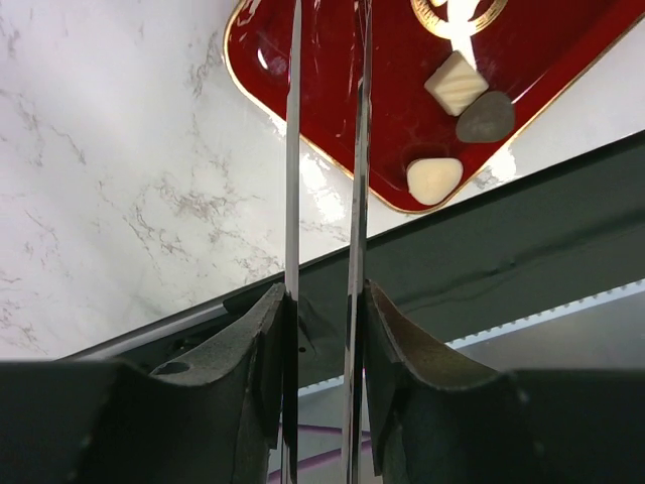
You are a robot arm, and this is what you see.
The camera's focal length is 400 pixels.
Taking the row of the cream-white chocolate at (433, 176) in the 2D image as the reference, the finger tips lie below it.
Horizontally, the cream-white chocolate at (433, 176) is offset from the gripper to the right.
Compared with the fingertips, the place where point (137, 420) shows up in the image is lower.
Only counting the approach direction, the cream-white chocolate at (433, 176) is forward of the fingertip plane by 11.0 cm.
